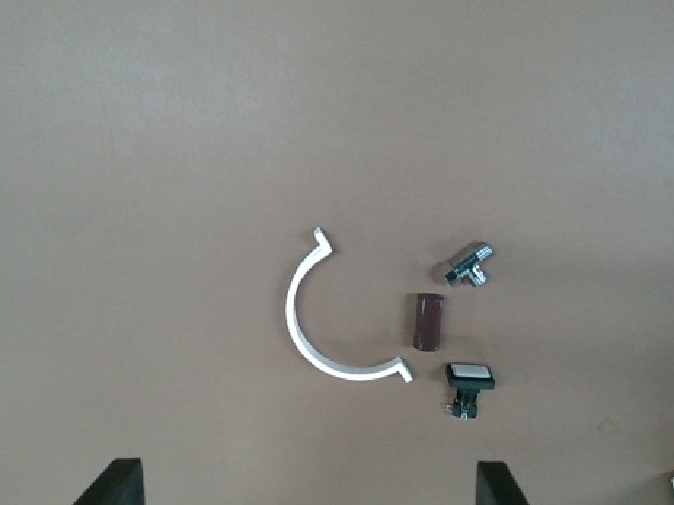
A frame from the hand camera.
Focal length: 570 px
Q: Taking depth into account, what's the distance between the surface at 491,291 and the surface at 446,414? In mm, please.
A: 157
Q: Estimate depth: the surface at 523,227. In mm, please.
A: 624
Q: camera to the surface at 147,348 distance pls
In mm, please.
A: 655
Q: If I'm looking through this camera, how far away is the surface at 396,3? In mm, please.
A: 589
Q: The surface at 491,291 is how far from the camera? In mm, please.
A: 637
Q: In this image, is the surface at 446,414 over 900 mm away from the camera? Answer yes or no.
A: No
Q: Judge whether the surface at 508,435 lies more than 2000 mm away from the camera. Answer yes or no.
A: No
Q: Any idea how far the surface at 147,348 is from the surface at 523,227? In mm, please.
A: 450
